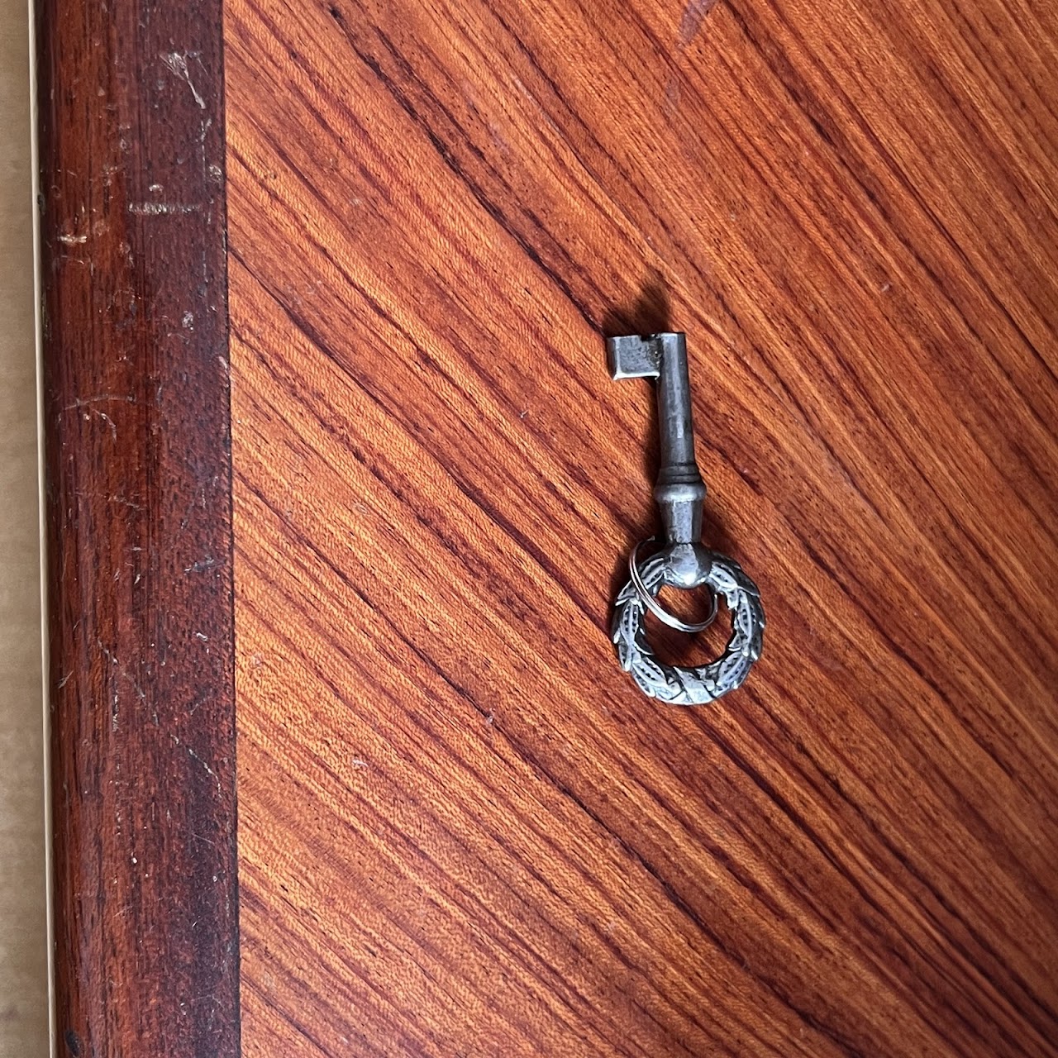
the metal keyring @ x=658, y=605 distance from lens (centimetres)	26.9
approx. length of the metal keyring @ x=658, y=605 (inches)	0.7
